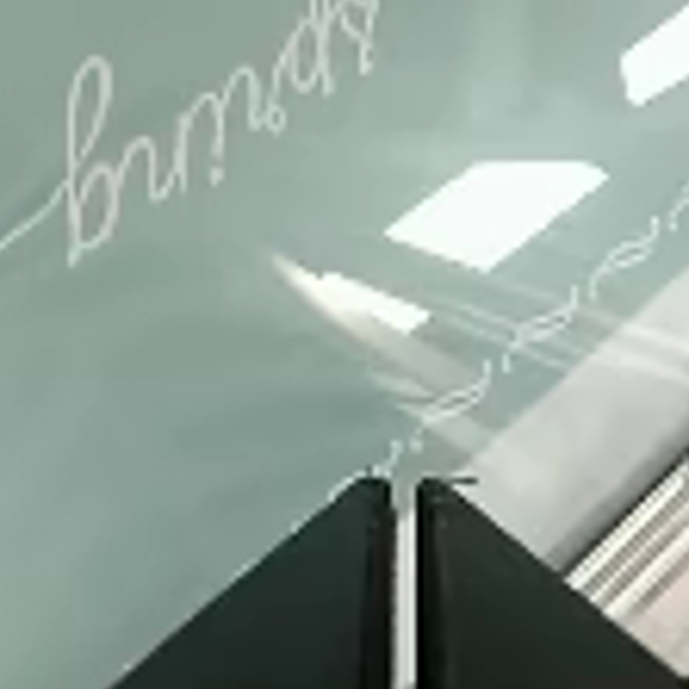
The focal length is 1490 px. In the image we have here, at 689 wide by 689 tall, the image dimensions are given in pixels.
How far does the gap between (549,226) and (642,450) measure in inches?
3.38

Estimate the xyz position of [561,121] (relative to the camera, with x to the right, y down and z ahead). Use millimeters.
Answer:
(59, -61, 402)

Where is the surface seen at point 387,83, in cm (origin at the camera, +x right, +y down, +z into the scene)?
(1.1, -6.5, 36.8)

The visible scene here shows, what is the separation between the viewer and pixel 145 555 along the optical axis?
36.5 cm

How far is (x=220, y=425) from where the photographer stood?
36.8cm

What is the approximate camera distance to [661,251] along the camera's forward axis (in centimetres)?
43.6

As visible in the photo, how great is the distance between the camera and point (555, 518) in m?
0.440

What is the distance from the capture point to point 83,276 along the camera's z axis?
1.107 ft

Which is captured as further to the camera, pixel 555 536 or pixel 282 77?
pixel 555 536

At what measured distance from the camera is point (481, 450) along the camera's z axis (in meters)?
0.417

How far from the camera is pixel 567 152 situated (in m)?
0.406

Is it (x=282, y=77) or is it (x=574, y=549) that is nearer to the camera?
(x=282, y=77)

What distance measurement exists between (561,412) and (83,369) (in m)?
0.151

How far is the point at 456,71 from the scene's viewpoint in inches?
14.91

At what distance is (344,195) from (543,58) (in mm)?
70

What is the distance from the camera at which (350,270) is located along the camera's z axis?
37.7cm

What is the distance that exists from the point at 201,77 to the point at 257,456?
0.096m

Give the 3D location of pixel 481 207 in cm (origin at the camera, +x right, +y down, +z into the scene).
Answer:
(3.6, -3.6, 39.5)

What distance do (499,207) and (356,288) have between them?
0.158 feet

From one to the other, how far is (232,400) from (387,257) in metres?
0.055
